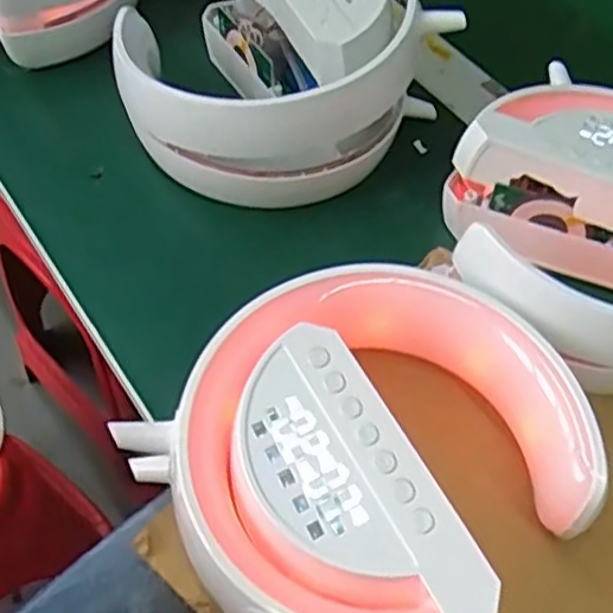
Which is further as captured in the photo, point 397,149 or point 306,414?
point 397,149

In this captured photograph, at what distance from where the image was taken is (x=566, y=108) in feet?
1.206

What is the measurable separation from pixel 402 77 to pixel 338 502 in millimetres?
218

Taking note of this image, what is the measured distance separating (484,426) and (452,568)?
90 mm

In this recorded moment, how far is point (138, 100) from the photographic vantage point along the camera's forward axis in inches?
14.66

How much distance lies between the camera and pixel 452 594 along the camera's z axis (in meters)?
0.238

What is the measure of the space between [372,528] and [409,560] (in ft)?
0.052

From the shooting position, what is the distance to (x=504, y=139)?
1.153ft

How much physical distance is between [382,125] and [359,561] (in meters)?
0.229

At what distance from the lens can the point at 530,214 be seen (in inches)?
14.40

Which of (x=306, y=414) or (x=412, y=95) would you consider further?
(x=412, y=95)

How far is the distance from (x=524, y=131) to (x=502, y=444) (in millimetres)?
148

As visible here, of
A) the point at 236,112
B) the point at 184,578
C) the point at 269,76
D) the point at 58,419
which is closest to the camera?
the point at 184,578

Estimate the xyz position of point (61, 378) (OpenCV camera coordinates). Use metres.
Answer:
(-0.326, 0.096, 1.021)

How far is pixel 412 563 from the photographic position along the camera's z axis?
244 mm

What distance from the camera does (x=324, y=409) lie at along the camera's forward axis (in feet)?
0.893

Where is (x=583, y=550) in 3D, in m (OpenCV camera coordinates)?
(0.111, 0.098, 0.301)

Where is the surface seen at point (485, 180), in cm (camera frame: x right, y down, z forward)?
(8.7, -6.1, 36.4)

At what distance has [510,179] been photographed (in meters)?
0.357

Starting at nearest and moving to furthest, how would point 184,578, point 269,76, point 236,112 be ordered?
point 184,578
point 236,112
point 269,76

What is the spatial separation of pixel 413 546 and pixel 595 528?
10.3 centimetres

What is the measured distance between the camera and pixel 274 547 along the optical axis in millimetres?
251

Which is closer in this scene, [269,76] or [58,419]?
[269,76]
